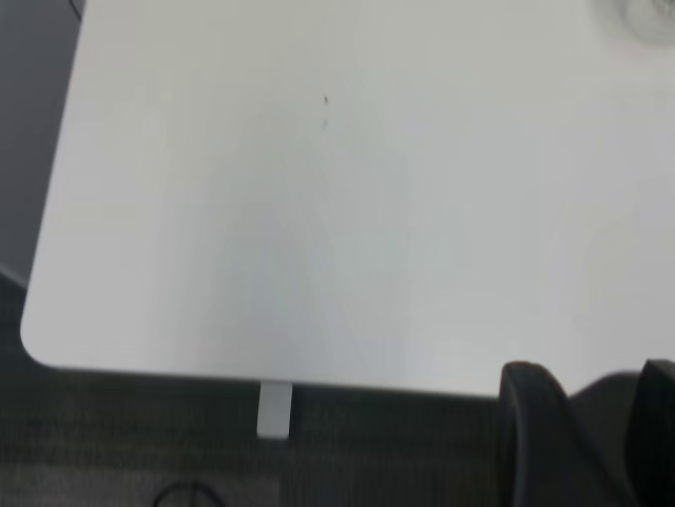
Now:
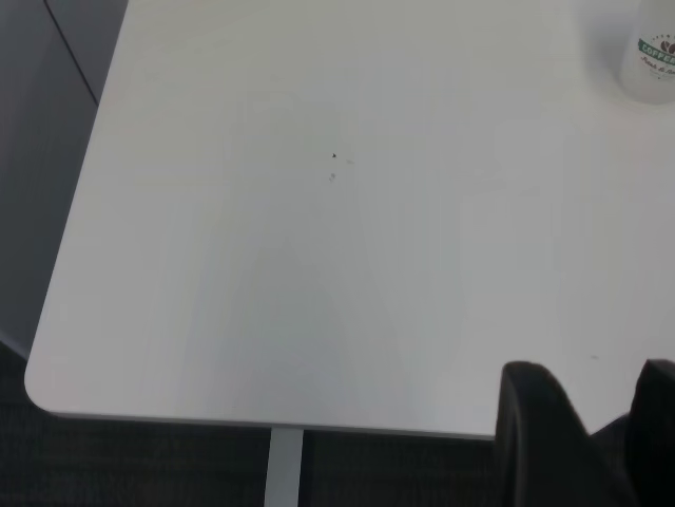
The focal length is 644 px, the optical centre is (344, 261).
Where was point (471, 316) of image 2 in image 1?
[463, 270]
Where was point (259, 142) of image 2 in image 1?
[249, 84]
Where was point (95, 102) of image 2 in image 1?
[77, 16]
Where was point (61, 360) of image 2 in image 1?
[56, 314]
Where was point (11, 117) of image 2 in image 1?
out of view
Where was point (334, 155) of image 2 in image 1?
[326, 100]
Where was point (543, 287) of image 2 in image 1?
[535, 241]
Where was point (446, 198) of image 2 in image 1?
[441, 146]
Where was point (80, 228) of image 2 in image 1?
[67, 177]
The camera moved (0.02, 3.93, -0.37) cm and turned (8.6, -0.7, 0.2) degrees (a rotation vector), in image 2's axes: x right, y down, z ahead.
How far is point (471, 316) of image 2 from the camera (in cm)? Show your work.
Same point in image 1: (463, 270)
Lens distortion: small
Corrected for the turn = (463, 270) rotated by (-8.6, 0.7, -0.2) degrees = (473, 367)
Parallax in y = 367 - 316 = 51 px
Pixels from centre = 367 - 261 = 106 px
Depth = (focal length × move down - pixels from centre × move ahead) / parallax = (644 × 3.93 - 106 × (-0.37)) / 51 = (2530.92 - (-39.22)) / 51 = 2570.14 / 51 = 50.4 cm
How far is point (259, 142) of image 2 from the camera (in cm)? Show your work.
Same point in image 1: (249, 84)
Lens distortion: small
Corrected for the turn = (249, 84) rotated by (-8.6, 0.7, -0.2) degrees = (259, 185)
Parallax in y = 185 - 142 = 43 px
Pixels from centre = 185 - 261 = -76 px
Depth = (focal length × move down - pixels from centre × move ahead) / parallax = (644 × 3.93 - (-76) × (-0.37)) / 43 = (2530.92 - 28.12) / 43 = 2502.8 / 43 = 58.2 cm
